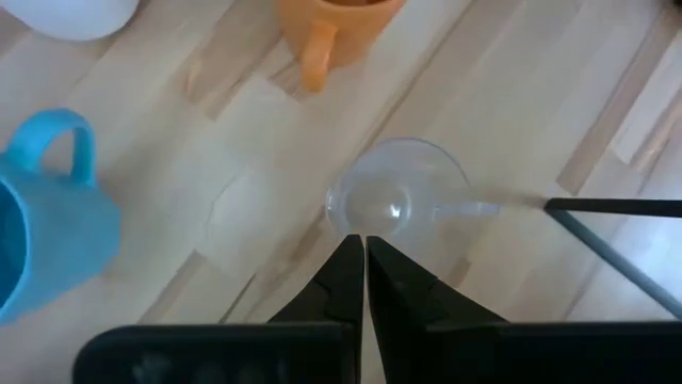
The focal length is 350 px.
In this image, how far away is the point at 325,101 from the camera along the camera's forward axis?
0.855ft

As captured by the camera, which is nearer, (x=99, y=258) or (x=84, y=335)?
(x=99, y=258)

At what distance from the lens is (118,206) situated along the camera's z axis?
23.7cm

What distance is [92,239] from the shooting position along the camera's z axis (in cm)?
19.1

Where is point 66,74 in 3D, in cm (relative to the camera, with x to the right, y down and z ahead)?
(-18.8, -7.9, 23.6)

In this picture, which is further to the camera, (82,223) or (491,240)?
(491,240)

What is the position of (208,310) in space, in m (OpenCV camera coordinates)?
(-0.092, 0.085, 0.242)

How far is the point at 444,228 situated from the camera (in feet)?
0.883

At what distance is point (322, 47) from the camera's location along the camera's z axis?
7.10 inches

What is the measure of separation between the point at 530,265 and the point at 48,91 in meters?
0.377

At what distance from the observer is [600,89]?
0.293 m

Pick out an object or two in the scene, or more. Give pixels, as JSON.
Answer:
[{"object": "clear glass", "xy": [400, 197]}]

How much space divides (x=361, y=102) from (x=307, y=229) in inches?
4.09

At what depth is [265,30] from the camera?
257 mm

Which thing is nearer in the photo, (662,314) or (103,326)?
(103,326)

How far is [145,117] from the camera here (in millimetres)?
242

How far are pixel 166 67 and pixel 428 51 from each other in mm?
197

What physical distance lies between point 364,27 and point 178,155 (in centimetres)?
15.4
